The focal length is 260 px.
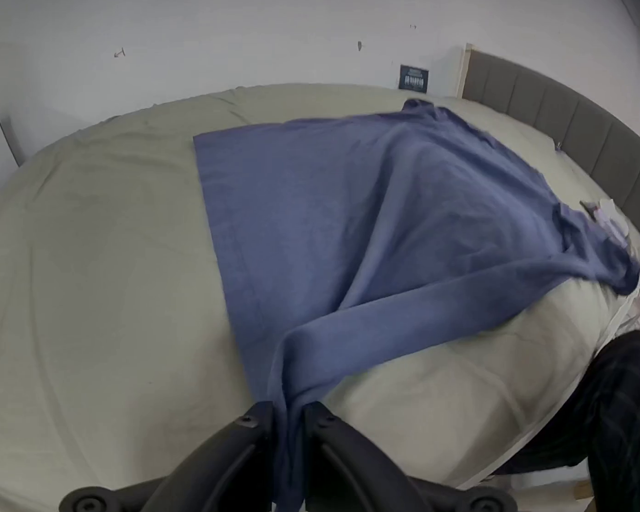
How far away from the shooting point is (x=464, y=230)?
0.243 meters

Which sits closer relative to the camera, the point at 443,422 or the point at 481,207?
the point at 443,422

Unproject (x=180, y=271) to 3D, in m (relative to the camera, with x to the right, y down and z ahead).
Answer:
(-0.110, 0.010, 0.187)

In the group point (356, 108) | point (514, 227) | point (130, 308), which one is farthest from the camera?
point (356, 108)

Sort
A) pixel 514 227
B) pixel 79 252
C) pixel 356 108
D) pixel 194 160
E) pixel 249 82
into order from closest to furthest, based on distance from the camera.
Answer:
pixel 79 252
pixel 514 227
pixel 194 160
pixel 356 108
pixel 249 82

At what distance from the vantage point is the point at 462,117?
0.697 metres

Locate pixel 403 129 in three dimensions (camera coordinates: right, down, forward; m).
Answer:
(0.154, -0.232, 0.432)

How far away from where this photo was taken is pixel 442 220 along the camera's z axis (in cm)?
24.8

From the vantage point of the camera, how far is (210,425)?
0.114 m

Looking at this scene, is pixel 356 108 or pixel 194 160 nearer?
pixel 194 160

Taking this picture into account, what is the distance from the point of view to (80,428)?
3.55 inches

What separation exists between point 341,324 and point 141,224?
22.4 centimetres

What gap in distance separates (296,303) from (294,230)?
75 mm

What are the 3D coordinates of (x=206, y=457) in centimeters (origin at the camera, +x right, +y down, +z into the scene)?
(-3.1, 5.6, 5.3)

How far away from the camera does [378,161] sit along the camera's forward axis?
13.11 inches

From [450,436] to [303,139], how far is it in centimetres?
38.5

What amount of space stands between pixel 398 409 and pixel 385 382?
0.018m

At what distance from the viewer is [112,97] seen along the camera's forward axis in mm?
712

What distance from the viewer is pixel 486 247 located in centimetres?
22.8

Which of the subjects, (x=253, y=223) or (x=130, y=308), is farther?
(x=253, y=223)

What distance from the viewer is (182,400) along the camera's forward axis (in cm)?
12.1

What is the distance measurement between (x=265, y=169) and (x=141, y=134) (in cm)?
38.4
